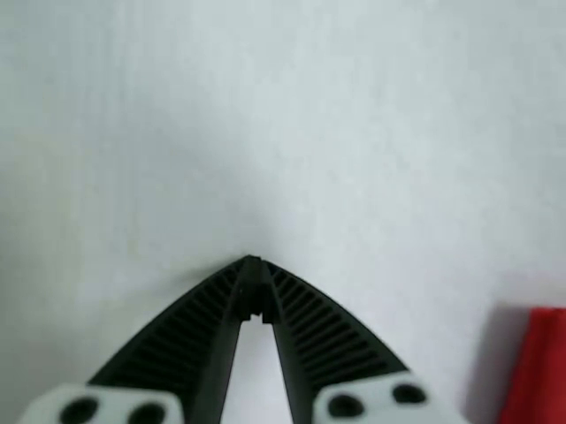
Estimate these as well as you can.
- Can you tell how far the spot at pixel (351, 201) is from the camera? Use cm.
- 12.5 cm
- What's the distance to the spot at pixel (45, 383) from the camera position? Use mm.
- 132 mm
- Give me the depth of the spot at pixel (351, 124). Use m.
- 0.121 m
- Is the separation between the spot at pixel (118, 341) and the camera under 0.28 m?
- yes
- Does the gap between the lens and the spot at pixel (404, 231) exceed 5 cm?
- yes
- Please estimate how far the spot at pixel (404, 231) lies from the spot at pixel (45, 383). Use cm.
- 12.8 cm
